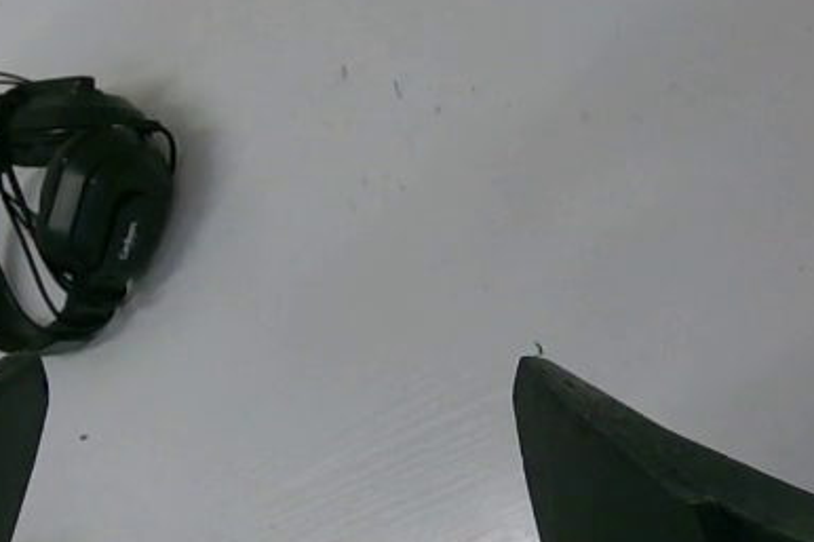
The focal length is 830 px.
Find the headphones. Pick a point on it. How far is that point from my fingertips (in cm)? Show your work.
Where the fingertips would meet: pixel (274, 377), depth ≈ 14.9 cm
Headphones: pixel (93, 224), depth ≈ 44.6 cm
Ahead = object depth − fingertip depth = 44.6 − 14.9 = 29.7 cm
Right of the fingertips ≈ -10.9 cm
Down from the fingertips ≈ -4.4 cm
Straight-line distance = √(ahead² + right² + down²) = √(29.7² + (-10.9)² + (-4.4)²) = 31.9 cm
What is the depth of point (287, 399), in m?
0.42
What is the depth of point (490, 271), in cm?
37.5
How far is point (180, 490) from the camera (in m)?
0.44
